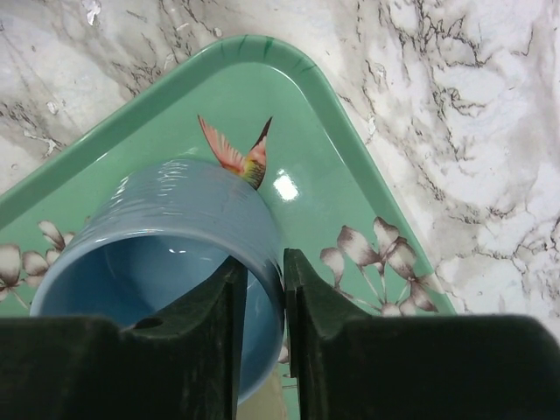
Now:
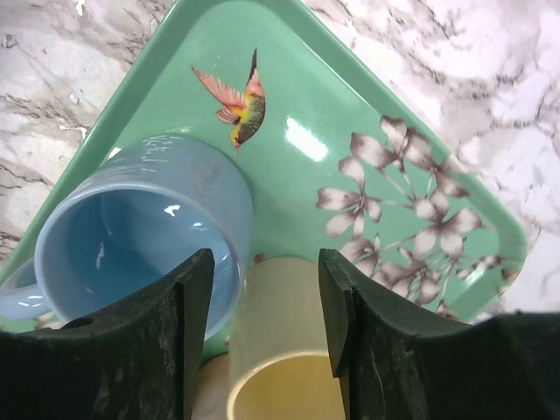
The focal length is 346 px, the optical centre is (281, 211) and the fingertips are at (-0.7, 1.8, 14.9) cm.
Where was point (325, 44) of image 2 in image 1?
[344, 135]
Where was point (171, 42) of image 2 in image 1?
[184, 85]
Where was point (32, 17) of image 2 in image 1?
[31, 9]
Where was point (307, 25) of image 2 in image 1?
[331, 112]
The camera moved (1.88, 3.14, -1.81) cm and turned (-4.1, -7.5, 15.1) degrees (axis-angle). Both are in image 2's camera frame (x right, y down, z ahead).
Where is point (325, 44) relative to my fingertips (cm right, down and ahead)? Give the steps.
Same point in image 1: (344, 135)
Lens distortion: small
Without the rotation = (344, 135) rotated by (4.1, 7.5, -15.1) degrees = (367, 85)
Shift in x = 367 - 325 = 42 px
Pixels from centre = 367 - 281 = 86 px
Depth = (focal length × move right - pixels from centre × move ahead) / shift = (346 × 1.88 - 86 × (-1.81)) / 42 = (650.48 - (-155.66)) / 42 = 806.14 / 42 = 19.2 cm
Right of the camera = (x - centre x) × depth / focal length = (325 - 281) × 19.2 / 346 = 2.4 cm
Down from the camera = (y - centre y) × depth / focal length = (44 - 211) × 19.2 / 346 = -9.3 cm
From the fingertips = (right, down, depth) - fingertips = (2.4, -9.3, 19.2) - (-0.7, 1.8, 14.9) = (3.1, -11.1, 4.3) cm
Would closing now pinch that exact spot? no
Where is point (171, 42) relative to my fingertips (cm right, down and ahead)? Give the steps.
Same point in image 1: (184, 85)
Lens distortion: small
Without the rotation = (184, 85) rotated by (4.1, 7.5, -15.1) degrees = (197, 85)
Shift in y = 85 - 42 = 43 px
Pixels from centre = 85 - 211 = -126 px
Depth = (focal length × move down - pixels from centre × move ahead) / shift = (346 × 3.14 - (-126) × (-1.81)) / 43 = (1086.44 - 228.06) / 43 = 858.38 / 43 = 20.0 cm
Right of the camera = (x - centre x) × depth / focal length = (171 - 281) × 20.0 / 346 = -6.4 cm
Down from the camera = (y - centre y) × depth / focal length = (42 - 211) × 20.0 / 346 = -9.8 cm
From the fingertips = (right, down, depth) - fingertips = (-6.4, -9.8, 20.0) - (-0.7, 1.8, 14.9) = (-5.7, -11.6, 5.1) cm
Would closing now pinch that exact spot? no
